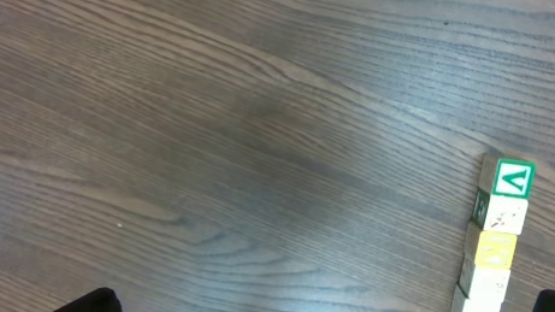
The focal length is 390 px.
Prompt: The surface at column 360, row 245: more than 80 centimeters from the lens or not? Reply YES or NO.
Response: NO

Prompt: If I'm looking through this camera, how far away is the surface at column 266, row 171, in centimeters?
Response: ~34.6 centimeters

Prompt: camera to the surface at column 293, row 245 distance pls
Use centimeters.
Response: ~35.2 centimeters

Prompt: What distance separates the surface at column 296, row 35 from the camera, in centimeters?
Response: ~32.6 centimeters

Prompt: How far would I have to move to get from the surface at column 293, row 245 to the surface at column 266, row 171 in a straight line, in centimeters?
Response: ~7.1 centimeters

Prompt: distance the surface at column 10, row 118 and the surface at column 360, row 245
Use centimeters.
Response: ~33.2 centimeters

